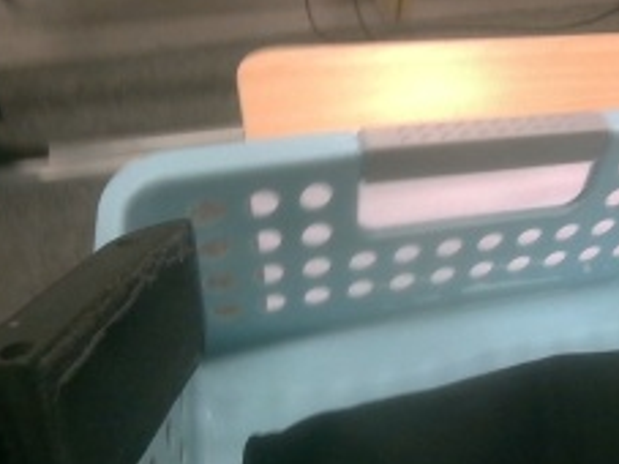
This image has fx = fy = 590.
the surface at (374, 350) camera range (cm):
21.3
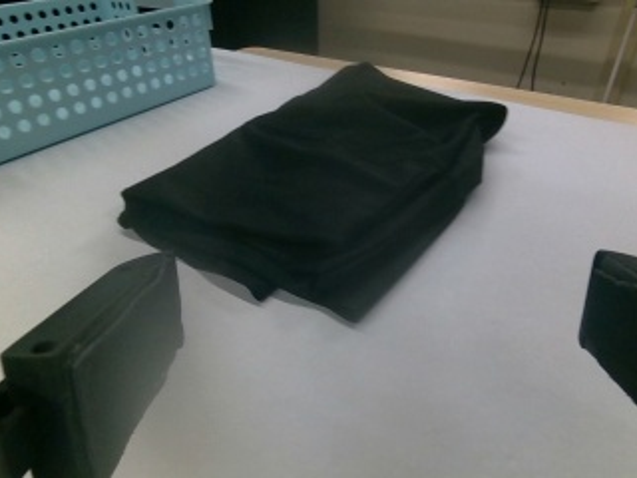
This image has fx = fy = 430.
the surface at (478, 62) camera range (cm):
138.1
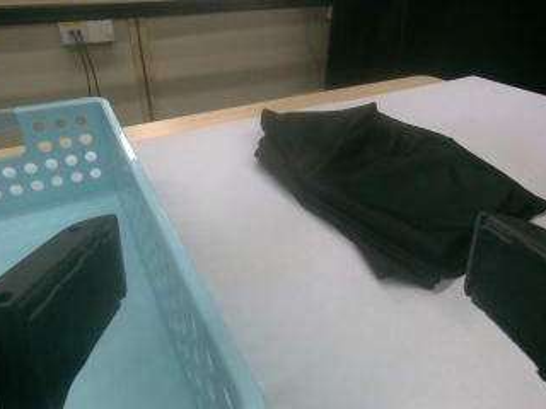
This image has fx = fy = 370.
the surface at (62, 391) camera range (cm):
6.7
